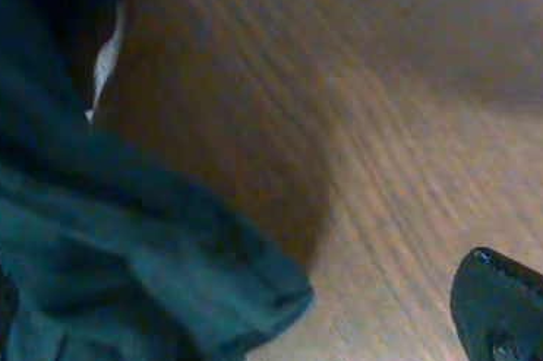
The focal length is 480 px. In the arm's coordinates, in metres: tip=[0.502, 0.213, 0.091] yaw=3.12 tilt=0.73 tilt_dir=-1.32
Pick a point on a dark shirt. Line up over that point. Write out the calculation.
Dark shirt: pixel (133, 255)
Where the gripper would land: (287, 306)
Error right in the picture ≈ -0.056 m
Error up in the picture ≈ 0.018 m
Picture right, in the arm's axes = (cos(yaw), sin(yaw)) = (cos(3.12), sin(3.12)) = (-1.000, 0.022)
Picture up, in the arm's axes = (-sin(yaw), cos(yaw)) = (-0.022, -1.000)
Move = error right × picture right + error up × picture up = -0.056 × (-1.000, 0.022) + 0.018 × (-0.022, -1.000) = (0.056, -0.019) m
Target = tip + move = (0.502, 0.213) + (0.056, -0.019) = (0.558, 0.194) m
Length of the move = √(0.056² + (-0.019)²) = 0.059 m
Lined up before the move (within 0.02 m)? 0.059 ≥ 0.02, so no
